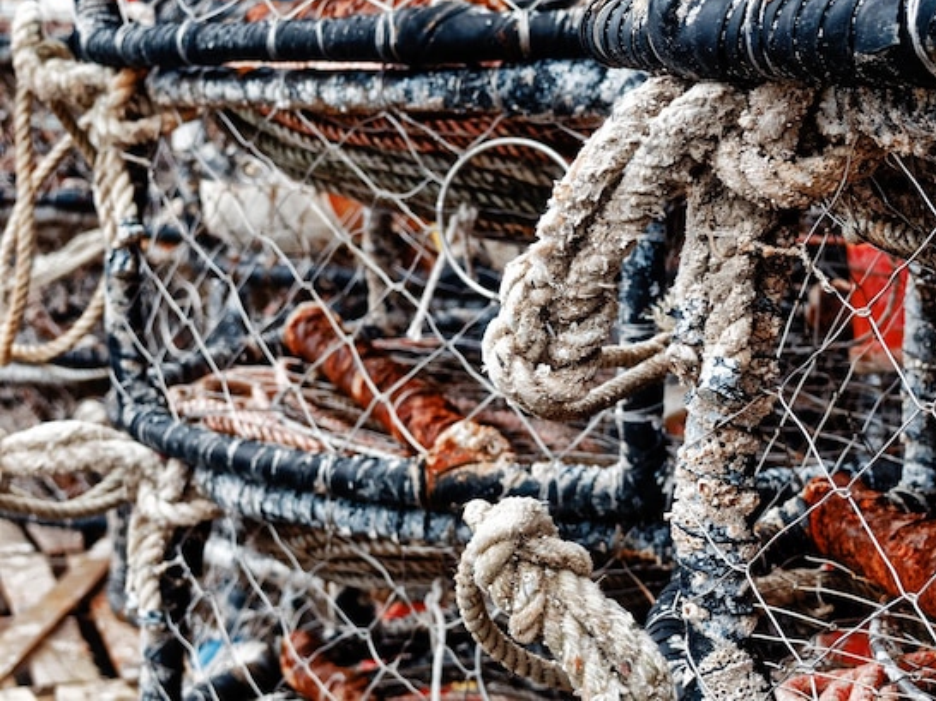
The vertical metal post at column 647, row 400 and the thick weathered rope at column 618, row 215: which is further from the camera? Checking the vertical metal post at column 647, row 400 against the thick weathered rope at column 618, row 215, the farther from the camera turns out to be the vertical metal post.
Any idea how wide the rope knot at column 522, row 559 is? To grasp the rope knot at column 522, row 559, the gripper must open about 0.2 feet.
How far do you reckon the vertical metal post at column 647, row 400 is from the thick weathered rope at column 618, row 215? Between the vertical metal post at column 647, row 400 and the thick weathered rope at column 618, row 215, the distance is 1.2 feet.
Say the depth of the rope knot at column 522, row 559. Measured from the camera, the rope knot at column 522, row 559 is 3.7 feet away.
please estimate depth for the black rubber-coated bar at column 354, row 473 The black rubber-coated bar at column 354, row 473 is at a depth of 4.9 feet.
